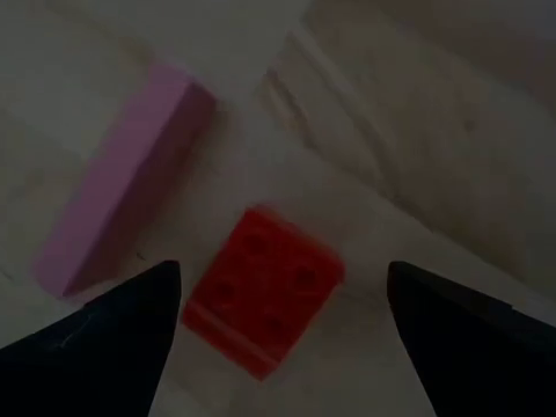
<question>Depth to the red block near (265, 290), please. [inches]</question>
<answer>4 in.</answer>
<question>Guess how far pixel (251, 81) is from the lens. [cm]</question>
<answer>12 cm.</answer>
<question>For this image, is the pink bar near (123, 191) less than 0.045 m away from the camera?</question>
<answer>No.</answer>
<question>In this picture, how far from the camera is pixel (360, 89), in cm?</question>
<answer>12 cm.</answer>
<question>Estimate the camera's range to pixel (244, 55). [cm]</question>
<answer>12 cm.</answer>
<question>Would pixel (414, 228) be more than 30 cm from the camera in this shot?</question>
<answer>No.</answer>
